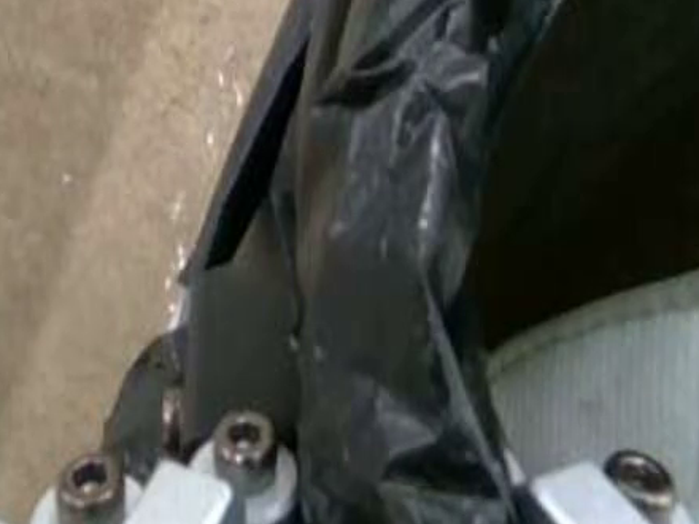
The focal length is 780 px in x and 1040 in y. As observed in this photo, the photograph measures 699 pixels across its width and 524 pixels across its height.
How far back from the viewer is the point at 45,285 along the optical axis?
486 mm

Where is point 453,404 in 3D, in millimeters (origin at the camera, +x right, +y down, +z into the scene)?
(11, 12, 88)

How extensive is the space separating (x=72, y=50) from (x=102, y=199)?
9.8 centimetres

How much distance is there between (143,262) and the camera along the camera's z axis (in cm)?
50.7

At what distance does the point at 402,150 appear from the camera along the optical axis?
0.299ft

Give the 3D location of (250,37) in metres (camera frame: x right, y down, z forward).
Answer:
(-0.076, -0.128, 0.589)

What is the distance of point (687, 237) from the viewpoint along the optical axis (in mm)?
232

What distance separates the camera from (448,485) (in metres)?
0.088

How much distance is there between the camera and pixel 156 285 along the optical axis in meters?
0.504

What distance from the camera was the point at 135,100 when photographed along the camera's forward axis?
54.7 cm

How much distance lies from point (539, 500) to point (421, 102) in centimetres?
3.6

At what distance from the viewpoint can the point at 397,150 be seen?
0.091 metres

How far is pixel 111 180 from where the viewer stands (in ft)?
1.709

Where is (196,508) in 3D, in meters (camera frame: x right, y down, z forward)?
(-0.017, 0.020, 0.085)

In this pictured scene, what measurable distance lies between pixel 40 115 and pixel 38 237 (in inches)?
2.88

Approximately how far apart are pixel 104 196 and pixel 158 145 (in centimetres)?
4.9
